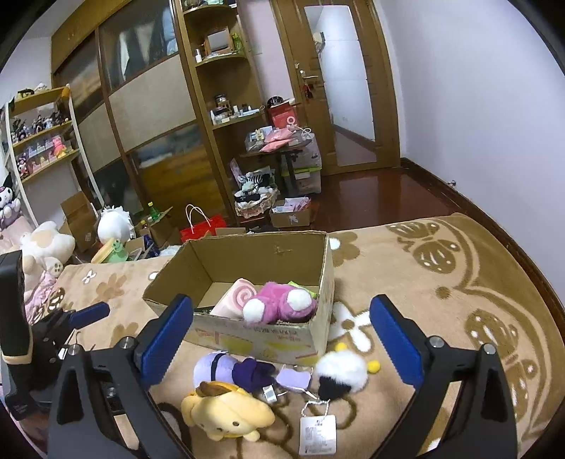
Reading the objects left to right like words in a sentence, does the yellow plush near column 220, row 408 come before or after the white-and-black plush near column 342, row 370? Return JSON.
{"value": "before"}

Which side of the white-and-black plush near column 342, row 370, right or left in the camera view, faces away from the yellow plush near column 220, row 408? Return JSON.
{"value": "right"}

